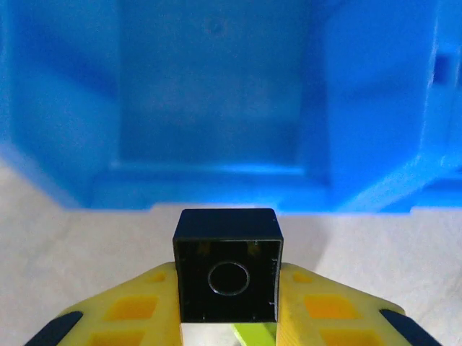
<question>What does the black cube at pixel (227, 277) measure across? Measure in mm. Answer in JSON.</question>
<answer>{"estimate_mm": 30}</answer>
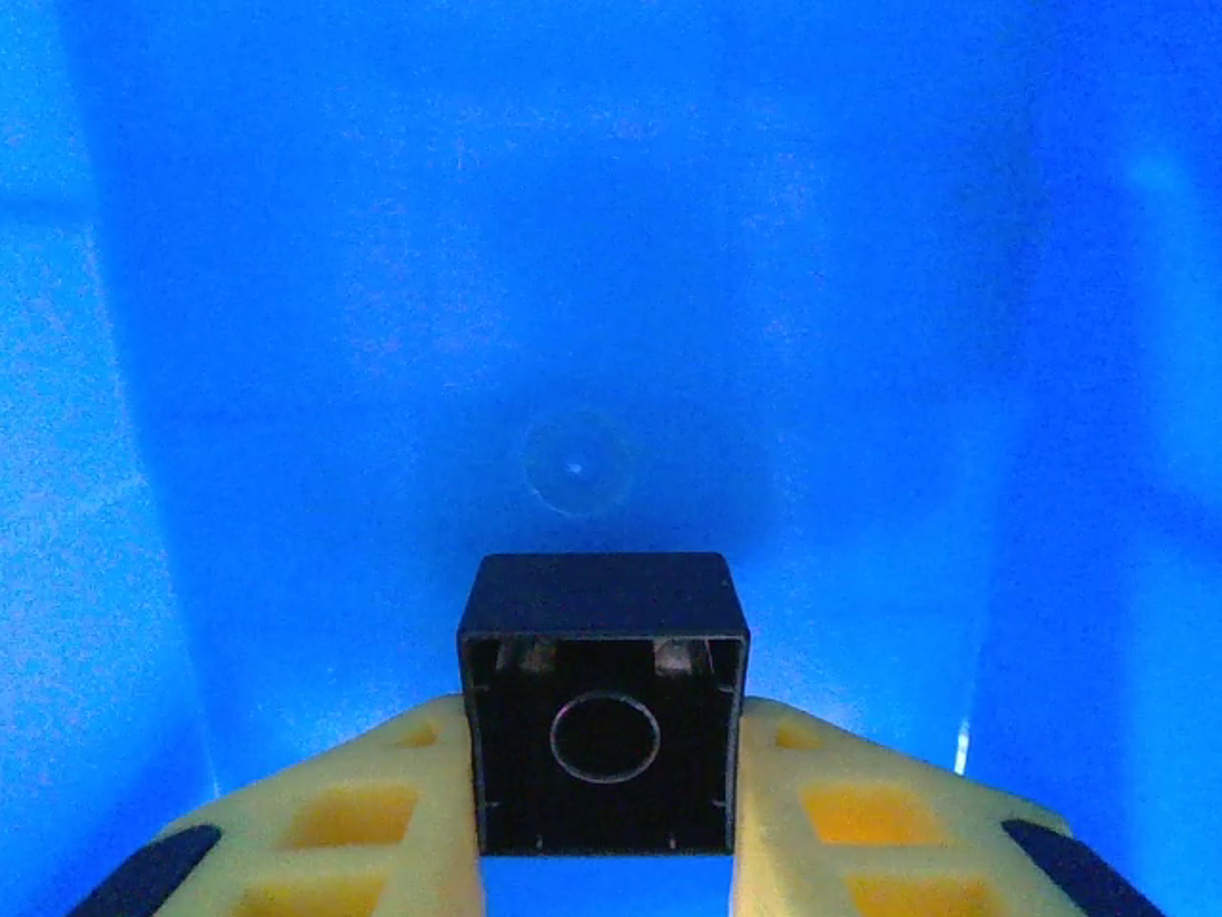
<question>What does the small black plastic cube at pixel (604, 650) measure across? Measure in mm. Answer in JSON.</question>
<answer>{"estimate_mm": 30}</answer>
